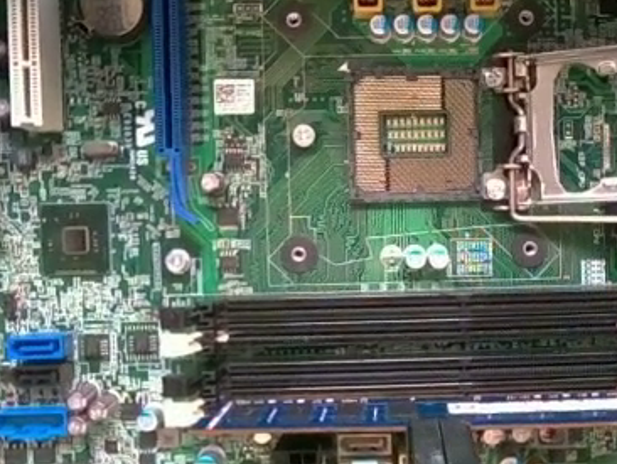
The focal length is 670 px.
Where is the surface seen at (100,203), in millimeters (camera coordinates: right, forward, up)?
(-66, 223, 9)

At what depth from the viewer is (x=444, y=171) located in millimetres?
210

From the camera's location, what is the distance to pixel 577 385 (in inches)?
8.03

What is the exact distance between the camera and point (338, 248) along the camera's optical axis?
216 mm

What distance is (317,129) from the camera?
216 mm

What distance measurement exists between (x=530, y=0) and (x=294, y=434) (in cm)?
15.6

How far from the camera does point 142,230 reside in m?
0.222

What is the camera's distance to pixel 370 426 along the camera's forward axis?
18.2 centimetres

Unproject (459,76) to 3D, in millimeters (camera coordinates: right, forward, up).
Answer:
(48, 208, 49)

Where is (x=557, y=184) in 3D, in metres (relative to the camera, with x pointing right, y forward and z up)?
(0.077, 0.200, 0.015)

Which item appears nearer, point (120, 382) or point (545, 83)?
point (545, 83)

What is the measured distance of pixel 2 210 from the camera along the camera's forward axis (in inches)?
8.90

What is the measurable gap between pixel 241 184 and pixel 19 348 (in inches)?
3.41

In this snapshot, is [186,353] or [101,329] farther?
[101,329]

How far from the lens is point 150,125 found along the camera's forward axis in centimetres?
22.1

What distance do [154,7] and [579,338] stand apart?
16.8 centimetres

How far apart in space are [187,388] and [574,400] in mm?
115

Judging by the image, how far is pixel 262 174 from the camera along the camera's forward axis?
8.57 inches

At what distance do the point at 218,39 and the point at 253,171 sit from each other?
4.3 cm
